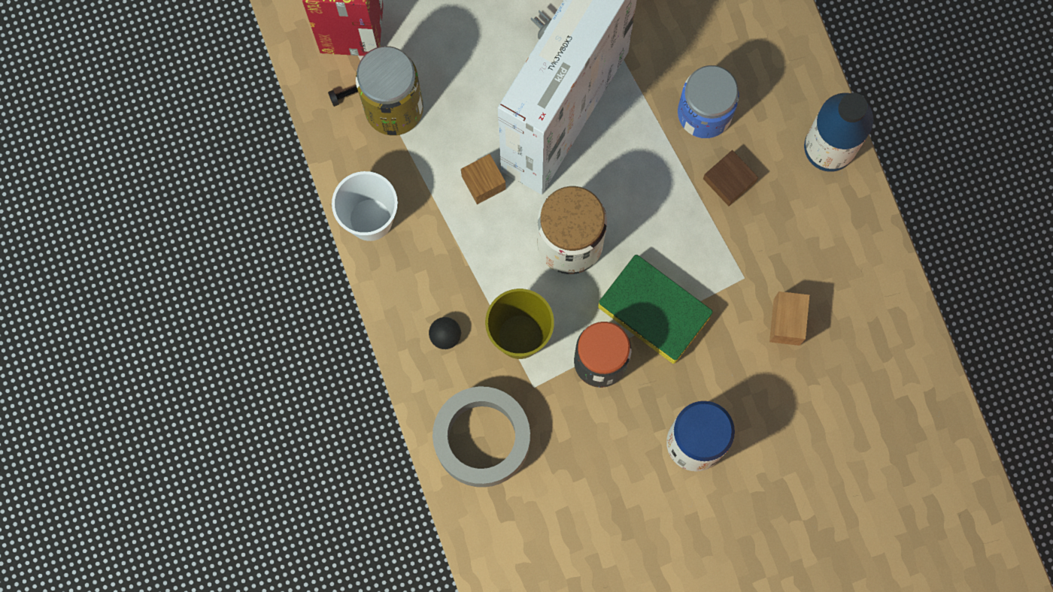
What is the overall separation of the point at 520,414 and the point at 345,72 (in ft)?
1.520

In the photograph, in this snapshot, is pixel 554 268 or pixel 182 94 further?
pixel 182 94

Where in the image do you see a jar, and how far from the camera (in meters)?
[571,230], 2.178 meters

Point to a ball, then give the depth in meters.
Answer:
(444, 333), 2.260 meters

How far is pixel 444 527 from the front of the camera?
2258 mm

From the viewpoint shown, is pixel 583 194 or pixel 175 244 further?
pixel 175 244

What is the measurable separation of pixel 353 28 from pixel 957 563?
91.0cm

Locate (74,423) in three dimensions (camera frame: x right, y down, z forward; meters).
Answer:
(-0.731, 0.206, 3.226)

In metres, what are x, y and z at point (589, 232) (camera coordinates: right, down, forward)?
(0.068, -0.069, 2.177)

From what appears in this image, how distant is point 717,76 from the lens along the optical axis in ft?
7.393

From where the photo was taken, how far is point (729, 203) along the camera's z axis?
7.572 ft

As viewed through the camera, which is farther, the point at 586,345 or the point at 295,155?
the point at 295,155

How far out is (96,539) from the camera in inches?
125.67

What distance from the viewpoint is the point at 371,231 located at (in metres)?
2.315

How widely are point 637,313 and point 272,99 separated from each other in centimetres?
123.8

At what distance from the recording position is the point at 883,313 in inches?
90.61

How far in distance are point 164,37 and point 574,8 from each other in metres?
1.430

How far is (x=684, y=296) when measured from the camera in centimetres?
227.2

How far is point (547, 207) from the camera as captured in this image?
2.182 metres
